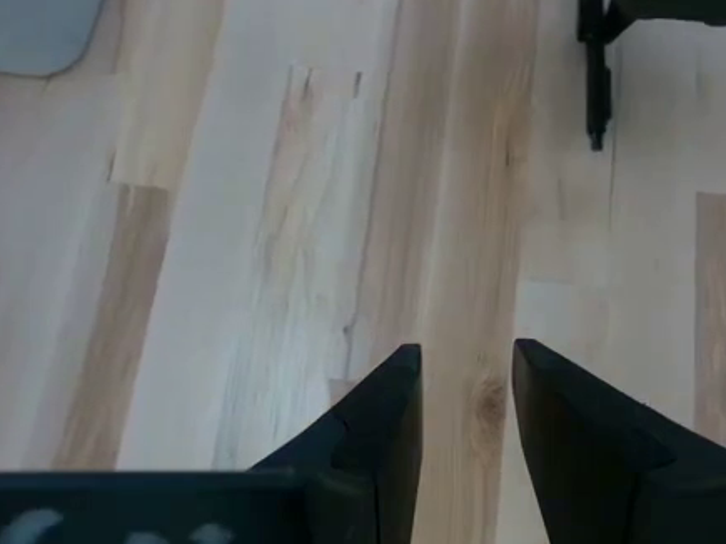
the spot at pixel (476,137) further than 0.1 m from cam Yes.
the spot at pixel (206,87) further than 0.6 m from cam No.
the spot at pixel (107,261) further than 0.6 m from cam No.
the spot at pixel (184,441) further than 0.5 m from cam No.
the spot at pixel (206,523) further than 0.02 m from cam Yes.
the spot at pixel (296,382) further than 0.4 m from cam No.
